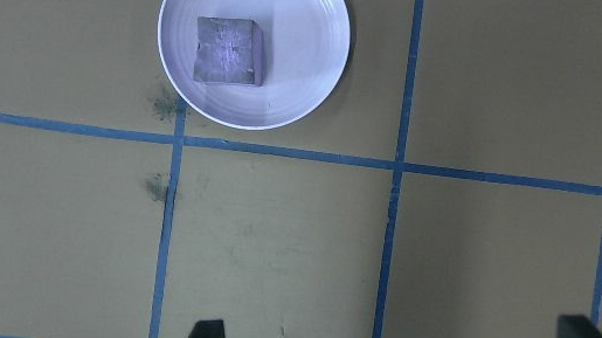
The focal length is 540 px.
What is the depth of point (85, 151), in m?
0.580
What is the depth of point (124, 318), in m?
0.583
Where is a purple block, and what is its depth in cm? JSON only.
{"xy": [230, 43], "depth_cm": 52.4}
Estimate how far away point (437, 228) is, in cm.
59.5
